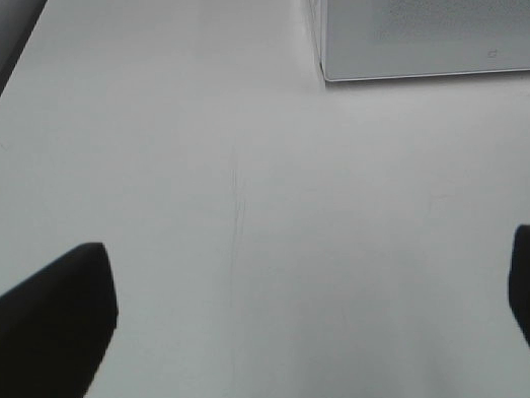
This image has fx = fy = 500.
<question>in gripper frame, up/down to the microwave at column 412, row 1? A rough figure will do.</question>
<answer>Up 3 centimetres.</answer>
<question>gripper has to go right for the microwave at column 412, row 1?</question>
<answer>Yes.</answer>
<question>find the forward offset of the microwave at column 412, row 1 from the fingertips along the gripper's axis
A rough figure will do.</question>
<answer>37 centimetres.</answer>
